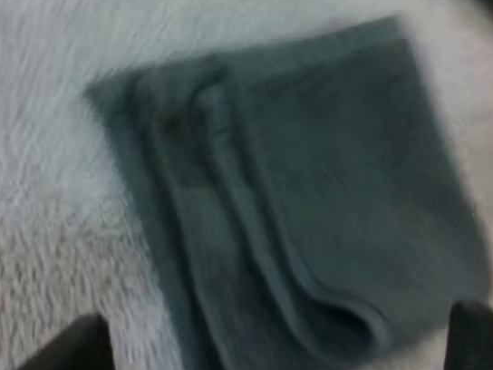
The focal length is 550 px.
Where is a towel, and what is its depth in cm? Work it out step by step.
Pixel: (303, 207)
Opposite edges: (244, 49), (358, 366)
Size in pixels = sqrt((358 - 244)^2 + (366 - 49)^2) = 337 px
Real size ≈ 13.3 cm
Distance from the camera = focal length * real size / size in pixels = 550 * 13.3 / 337 = 21.7 cm
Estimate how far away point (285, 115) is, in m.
0.220
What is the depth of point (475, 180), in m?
0.300
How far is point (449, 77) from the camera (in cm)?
30.1
